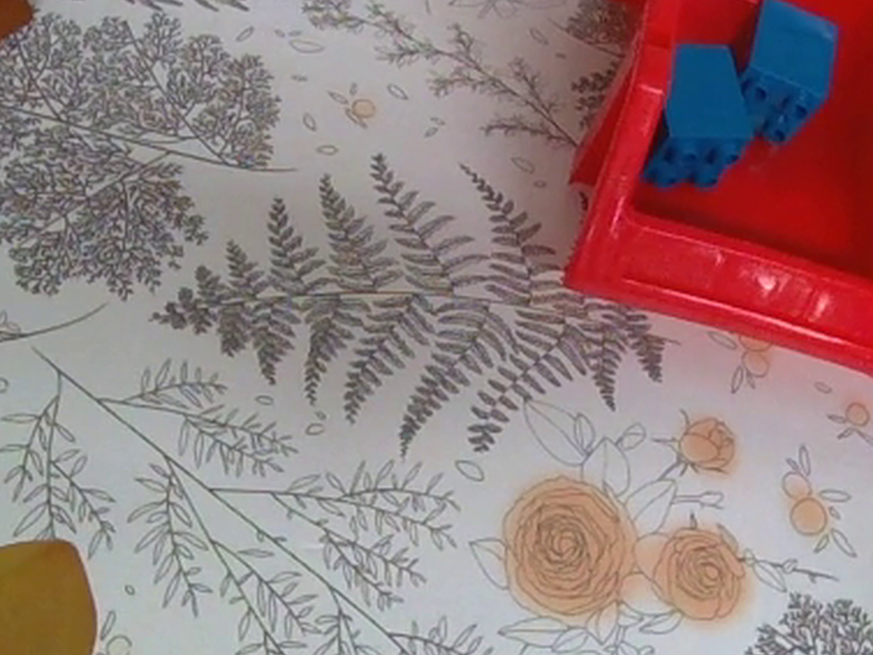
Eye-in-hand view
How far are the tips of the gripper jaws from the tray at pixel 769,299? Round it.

About 20 cm straight-line.

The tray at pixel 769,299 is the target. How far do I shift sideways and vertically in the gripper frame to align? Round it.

Move 7 cm to the right and 6 cm down.

